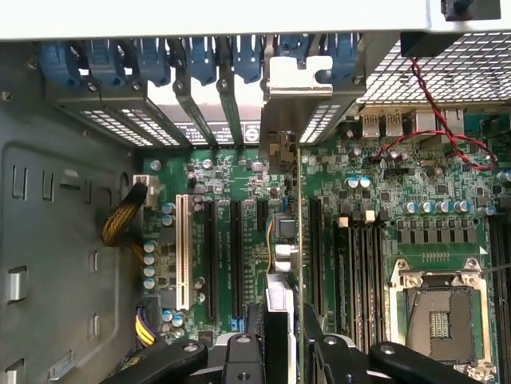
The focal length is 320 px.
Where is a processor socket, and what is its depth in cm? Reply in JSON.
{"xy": [439, 313], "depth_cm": 24.4}
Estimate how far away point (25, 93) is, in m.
0.135
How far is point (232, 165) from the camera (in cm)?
25.4
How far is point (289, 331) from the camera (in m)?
0.125
